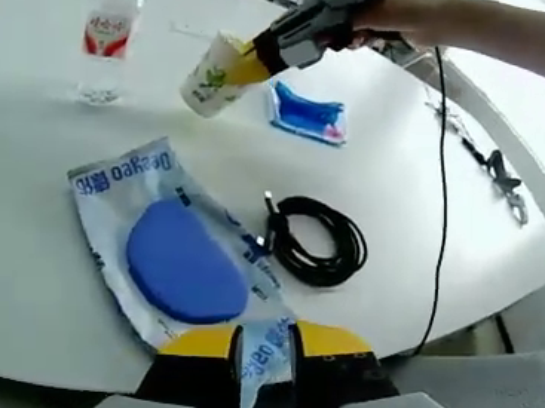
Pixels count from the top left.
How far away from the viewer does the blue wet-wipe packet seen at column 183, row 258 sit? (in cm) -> About 23 cm.
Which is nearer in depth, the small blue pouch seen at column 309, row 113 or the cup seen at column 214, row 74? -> The cup.
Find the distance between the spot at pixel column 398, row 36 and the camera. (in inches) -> About 10 in.
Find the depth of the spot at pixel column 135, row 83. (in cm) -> About 35 cm.
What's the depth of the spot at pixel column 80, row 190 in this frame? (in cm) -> About 21 cm.
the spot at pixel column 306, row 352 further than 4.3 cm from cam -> Yes.
